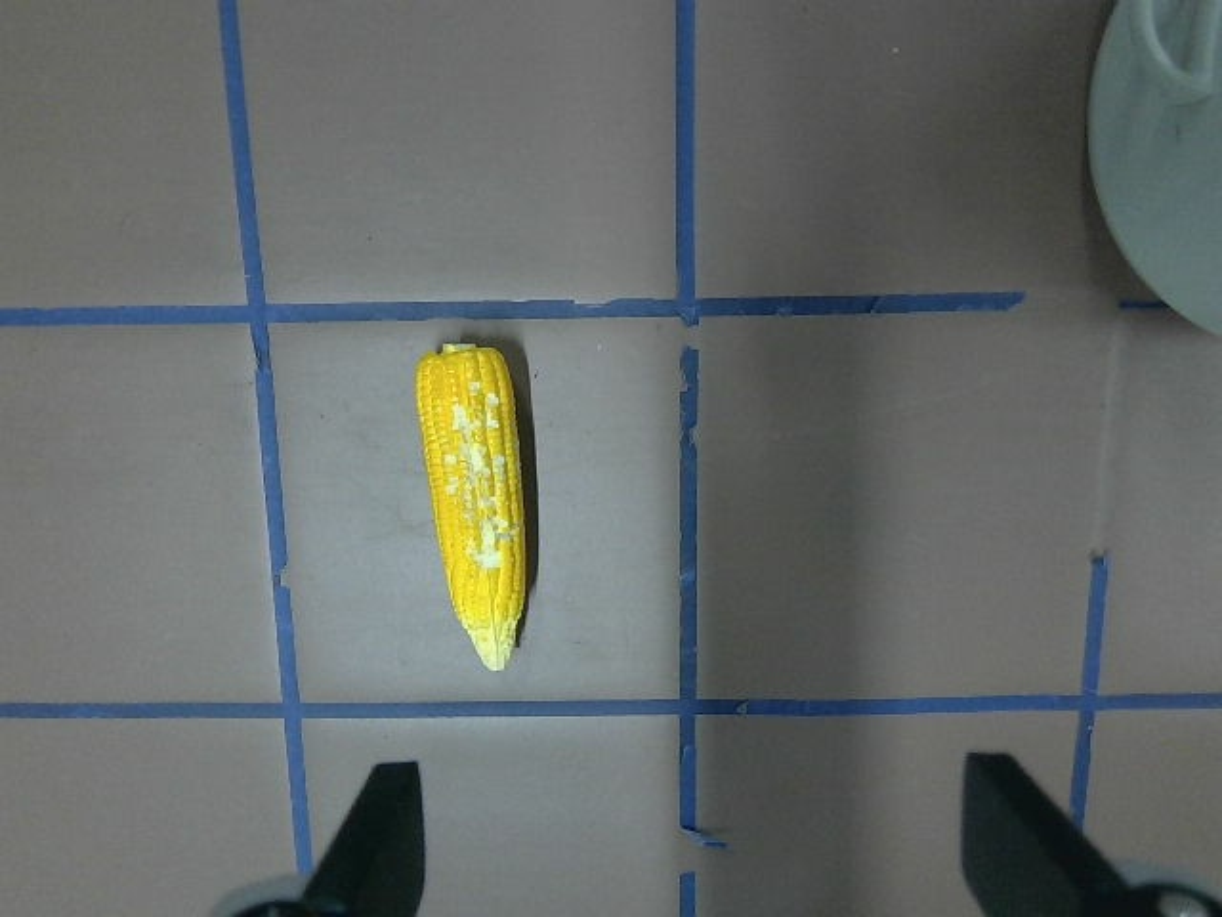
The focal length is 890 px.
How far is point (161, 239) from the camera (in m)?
0.48
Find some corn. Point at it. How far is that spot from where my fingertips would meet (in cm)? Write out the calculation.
Where the fingertips would meet: at (684, 779), depth ~ 16.0 cm
Corn: at (464, 390), depth ~ 45.2 cm
Ahead = object depth - fingertip depth = 45.2 - 16.0 = 29.2 cm
Right of the fingertips ~ -9.0 cm
Down from the fingertips ~ -9.4 cm
Total distance = sqrt(ahead**2 + right**2 + down**2) = sqrt(29.2**2 + (-9.0)**2 + (-9.4)**2) = 32.0 cm
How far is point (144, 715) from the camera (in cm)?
53.4
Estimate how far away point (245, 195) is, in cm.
47.5
